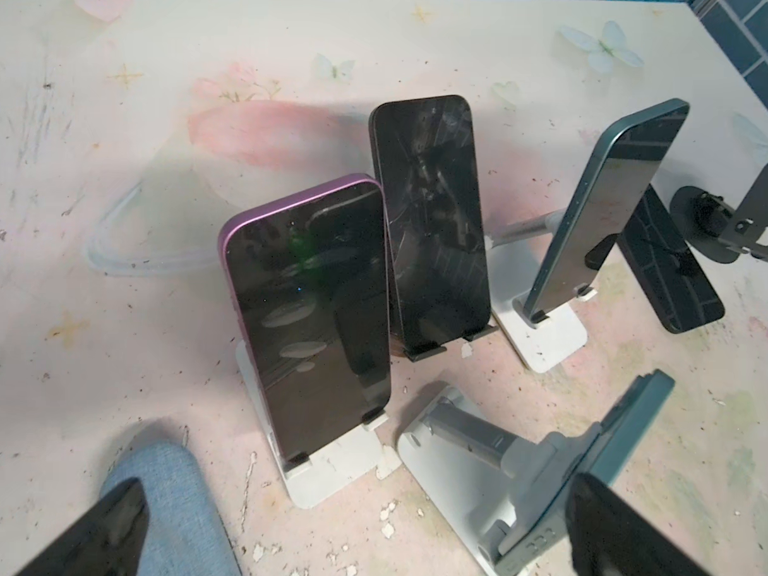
Which one, the purple phone at (300, 249) or the black phone at (422, 132), is not the leftmost of the two?
the black phone
To make 'the black phone at (422, 132) is ___ the camera than the purple phone at (300, 249)' true, which would you put in the blank, farther from or closer to?
farther from
After applying np.flipud to the image, which would appear lower, the black phone at (422, 132) or the purple phone at (300, 249)?
the black phone
In a horizontally flipped copy of this photo, is the black phone at (422, 132) to the right or left of the purple phone at (300, 249)?
left
